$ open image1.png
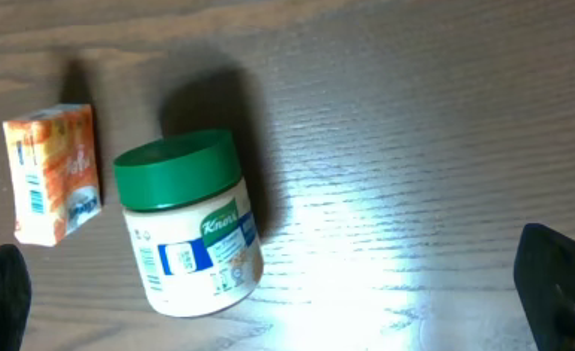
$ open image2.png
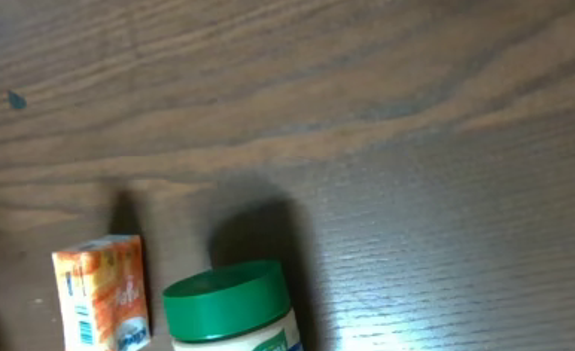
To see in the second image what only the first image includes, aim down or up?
Down
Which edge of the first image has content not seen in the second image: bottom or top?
Bottom
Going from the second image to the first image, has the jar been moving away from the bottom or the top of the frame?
The bottom
